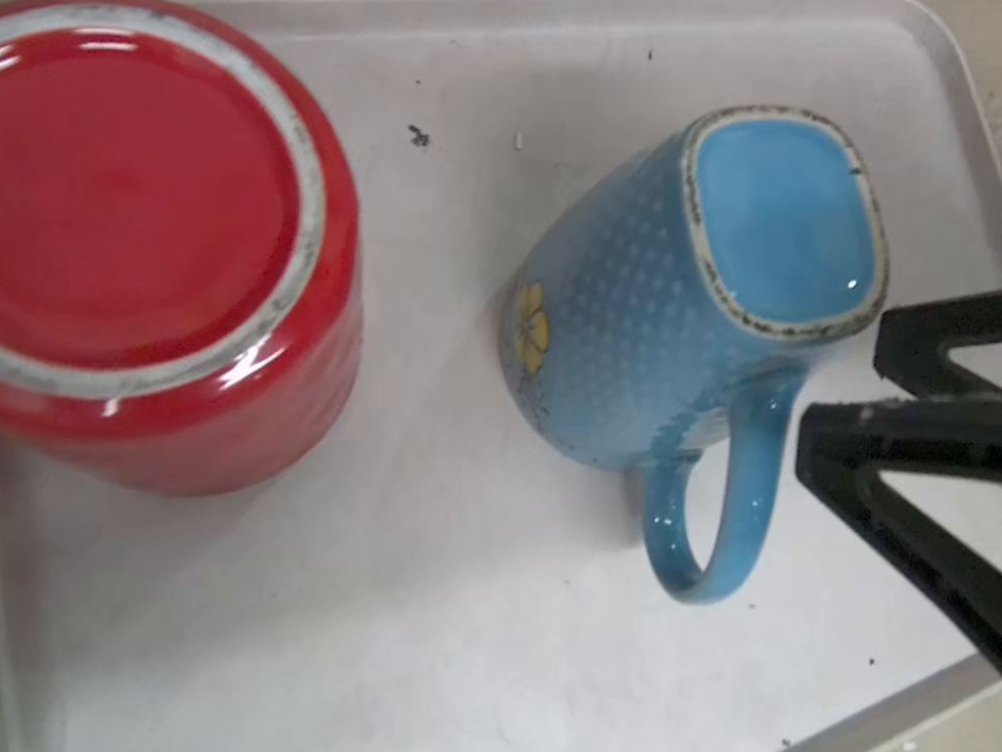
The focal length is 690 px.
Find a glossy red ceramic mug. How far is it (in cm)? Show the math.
Position in the image: (97, 213)
Endpoints: (15, 436), (215, 19)
Apparent size = sqrt((215 - 15)**2 + (436 - 19)**2) = 462 px
Real size ~ 7.3 cm
Depth = focal length * real size / apparent size = 690 * 7.3 / 462 = 10.9 cm
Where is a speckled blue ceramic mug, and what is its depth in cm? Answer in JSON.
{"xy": [690, 290], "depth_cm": 14.1}
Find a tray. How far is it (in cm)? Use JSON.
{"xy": [309, 669], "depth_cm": 18.6}
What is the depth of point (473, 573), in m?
0.204
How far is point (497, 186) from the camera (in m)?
0.223
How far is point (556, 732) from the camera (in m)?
0.205
